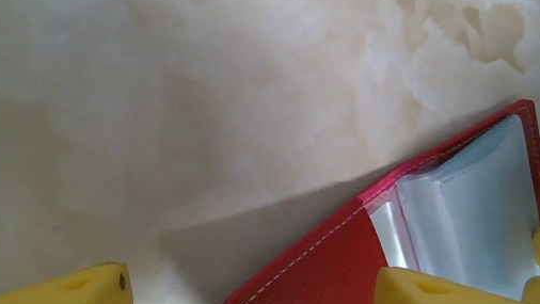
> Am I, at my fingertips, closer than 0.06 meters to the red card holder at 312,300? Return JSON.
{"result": true}
